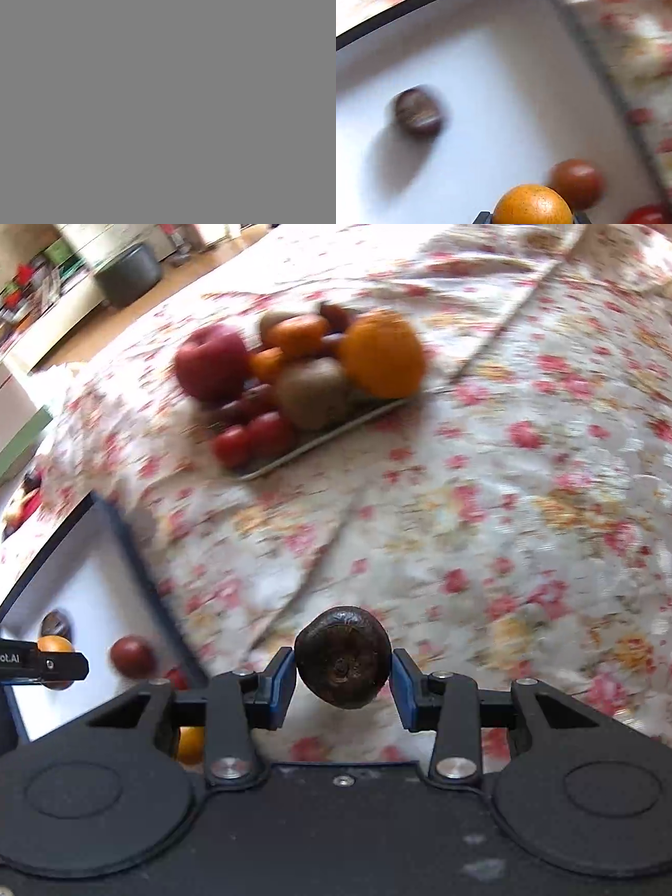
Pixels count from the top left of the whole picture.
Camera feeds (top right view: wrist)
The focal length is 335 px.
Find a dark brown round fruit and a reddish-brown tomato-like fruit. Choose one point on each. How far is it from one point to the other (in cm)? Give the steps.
Dark brown round fruit: at (419, 117), depth: about 20.9 cm
Reddish-brown tomato-like fruit: at (576, 183), depth: about 21.3 cm
Gap in the image plane: about 11.1 cm
Depth gap = 21.3 - 20.9 = 0.4 cm
Total distance = sqrt(gap in the image plane^2 + depth gap^2) = sqrt(11.1^2 + 0.4^2) = 11.1 cm
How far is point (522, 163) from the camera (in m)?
0.24
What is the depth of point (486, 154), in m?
0.24
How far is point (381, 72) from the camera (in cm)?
23.6
